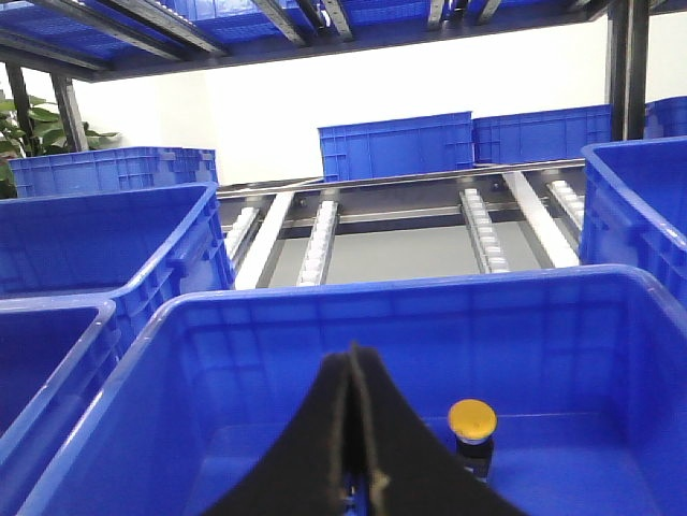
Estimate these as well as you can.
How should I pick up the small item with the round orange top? Grip its sides gently and lift straight up
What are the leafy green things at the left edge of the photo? Plant leaves
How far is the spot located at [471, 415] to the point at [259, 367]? 20.6 centimetres.
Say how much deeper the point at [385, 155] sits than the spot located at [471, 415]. 98.6 centimetres.
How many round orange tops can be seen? There is one round orange top.
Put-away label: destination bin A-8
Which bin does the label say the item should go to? The label says it should go to bin A-8.
